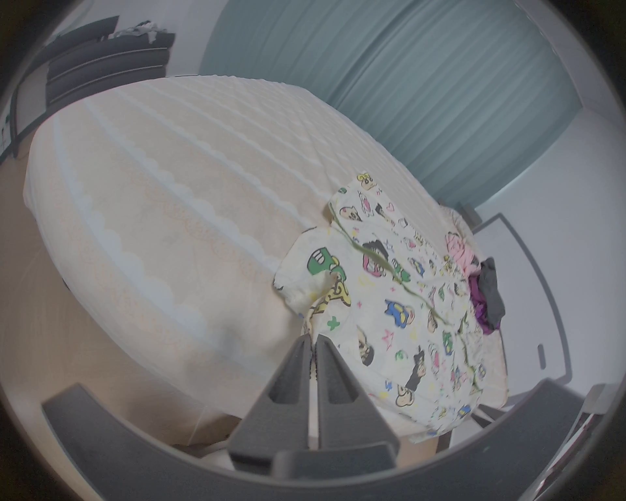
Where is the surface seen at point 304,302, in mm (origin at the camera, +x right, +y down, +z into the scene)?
(-6, 44, 139)

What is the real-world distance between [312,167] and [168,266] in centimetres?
26.8

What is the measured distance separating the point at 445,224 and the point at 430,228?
46.2 centimetres

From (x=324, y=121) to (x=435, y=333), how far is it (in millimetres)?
744

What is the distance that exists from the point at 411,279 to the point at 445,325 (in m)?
0.14

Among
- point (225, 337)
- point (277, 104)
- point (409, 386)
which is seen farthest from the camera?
point (277, 104)

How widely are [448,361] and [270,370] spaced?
324 mm

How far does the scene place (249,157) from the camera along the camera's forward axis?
21.1cm

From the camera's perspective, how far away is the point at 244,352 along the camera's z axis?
10.2 centimetres

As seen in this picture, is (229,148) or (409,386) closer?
(409,386)

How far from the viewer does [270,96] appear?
445mm

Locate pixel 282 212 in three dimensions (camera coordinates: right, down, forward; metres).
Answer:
(-0.033, -0.044, 0.190)

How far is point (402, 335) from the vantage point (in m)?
0.18

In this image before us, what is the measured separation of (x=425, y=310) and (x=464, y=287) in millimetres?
342

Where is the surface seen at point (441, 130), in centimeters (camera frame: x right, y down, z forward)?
(108.4, -100.3, 100.4)

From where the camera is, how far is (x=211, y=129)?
0.665ft

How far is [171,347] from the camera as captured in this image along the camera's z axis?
8.2 centimetres

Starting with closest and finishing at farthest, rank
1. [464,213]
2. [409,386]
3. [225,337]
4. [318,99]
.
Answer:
[225,337]
[409,386]
[318,99]
[464,213]

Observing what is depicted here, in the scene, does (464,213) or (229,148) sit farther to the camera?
(464,213)

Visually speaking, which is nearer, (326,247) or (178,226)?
(178,226)

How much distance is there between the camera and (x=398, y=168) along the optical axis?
0.88m

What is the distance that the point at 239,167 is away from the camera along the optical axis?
0.19m

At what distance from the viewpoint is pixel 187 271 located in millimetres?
106
